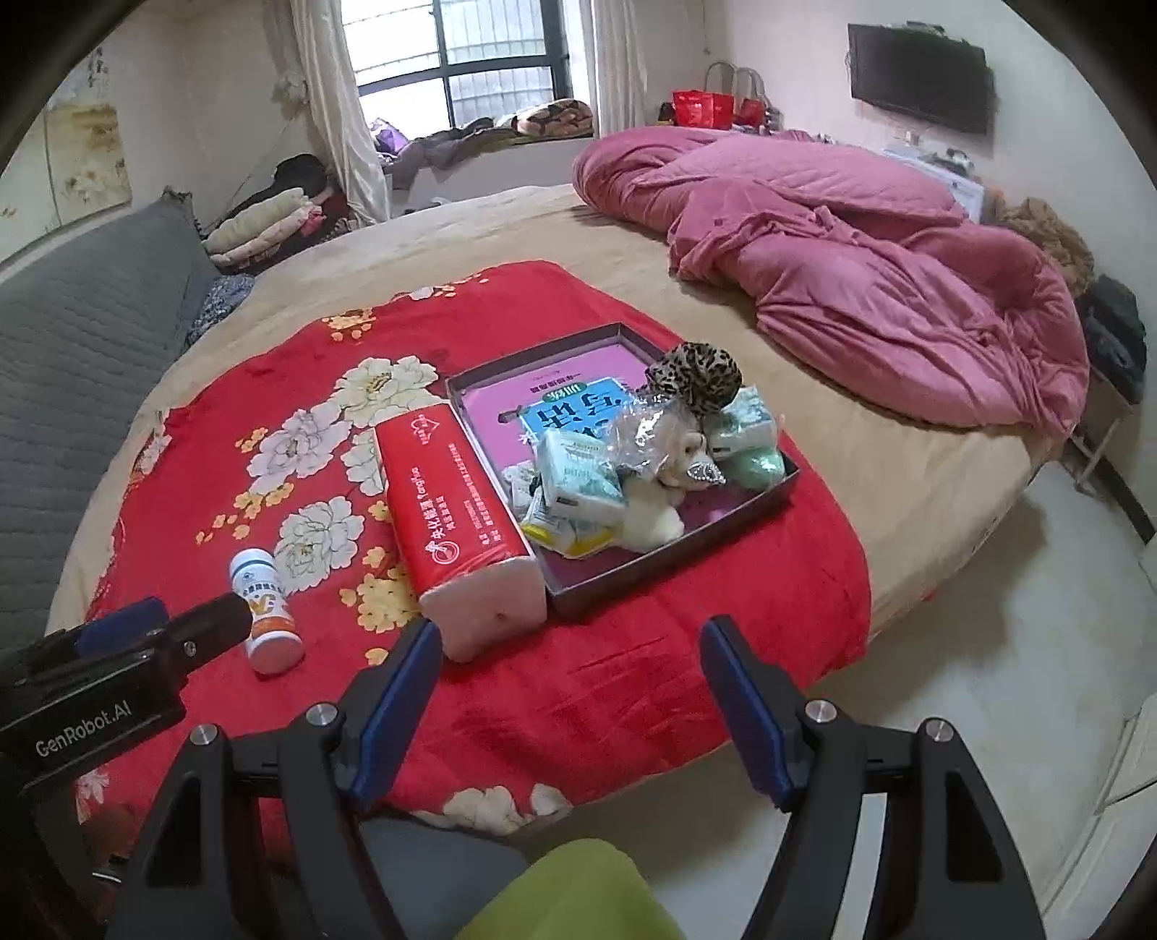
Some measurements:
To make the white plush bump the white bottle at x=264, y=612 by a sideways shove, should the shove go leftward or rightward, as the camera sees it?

leftward

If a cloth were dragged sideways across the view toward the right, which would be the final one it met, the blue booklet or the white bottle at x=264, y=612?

the blue booklet

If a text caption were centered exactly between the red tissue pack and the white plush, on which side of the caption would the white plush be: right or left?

right

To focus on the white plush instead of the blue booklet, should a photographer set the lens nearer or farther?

nearer

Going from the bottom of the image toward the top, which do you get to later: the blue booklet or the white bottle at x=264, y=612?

the blue booklet

